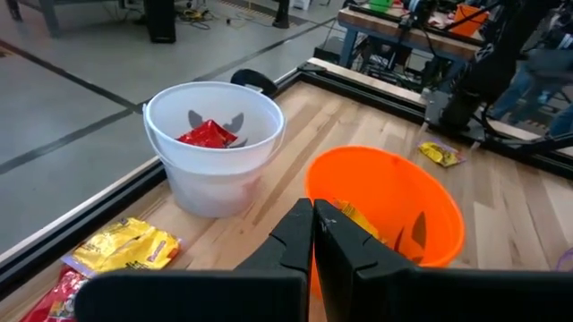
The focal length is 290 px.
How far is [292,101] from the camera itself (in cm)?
61.9

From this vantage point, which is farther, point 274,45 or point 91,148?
point 274,45

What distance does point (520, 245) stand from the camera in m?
0.405

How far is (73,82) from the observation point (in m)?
2.150

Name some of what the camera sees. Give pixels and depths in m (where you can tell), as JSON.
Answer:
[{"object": "white cup", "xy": [213, 142]}, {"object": "orange cup", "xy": [385, 210], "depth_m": 0.338}]

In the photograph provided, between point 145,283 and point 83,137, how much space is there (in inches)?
81.18

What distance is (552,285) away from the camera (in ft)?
0.115

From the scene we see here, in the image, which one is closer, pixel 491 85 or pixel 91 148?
pixel 491 85

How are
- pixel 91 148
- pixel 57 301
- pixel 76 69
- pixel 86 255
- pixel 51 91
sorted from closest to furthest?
pixel 57 301 < pixel 86 255 < pixel 91 148 < pixel 51 91 < pixel 76 69

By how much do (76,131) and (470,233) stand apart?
204.4 centimetres

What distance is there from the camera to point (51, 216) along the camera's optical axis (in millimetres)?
1265

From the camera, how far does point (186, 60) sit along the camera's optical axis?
282.8 centimetres

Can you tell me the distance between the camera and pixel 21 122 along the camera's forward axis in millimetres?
1707

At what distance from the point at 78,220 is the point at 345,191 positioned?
0.287m

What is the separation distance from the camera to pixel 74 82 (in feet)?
7.064

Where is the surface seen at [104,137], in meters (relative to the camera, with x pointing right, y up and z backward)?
(-1.111, 0.160, -1.736)

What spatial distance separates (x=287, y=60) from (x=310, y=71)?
9.054 ft

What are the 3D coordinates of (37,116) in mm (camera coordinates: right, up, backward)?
(-1553, 291, -1773)
